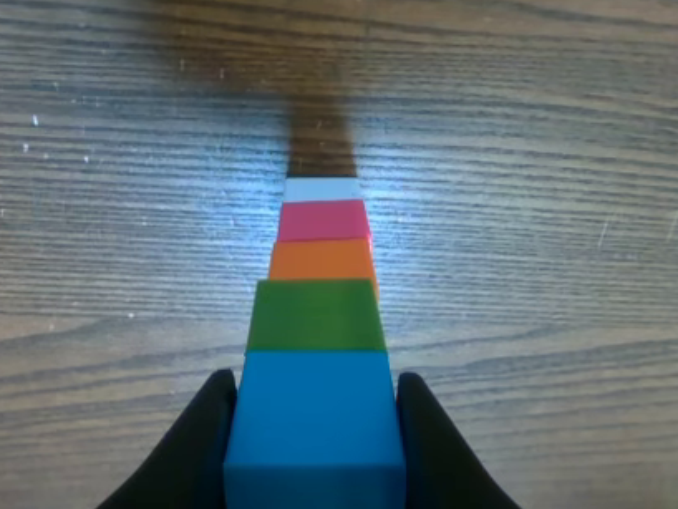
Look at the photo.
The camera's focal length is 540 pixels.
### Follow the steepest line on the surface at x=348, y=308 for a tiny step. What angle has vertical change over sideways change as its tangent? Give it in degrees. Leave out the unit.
89

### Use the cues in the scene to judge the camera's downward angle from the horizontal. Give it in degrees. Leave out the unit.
62

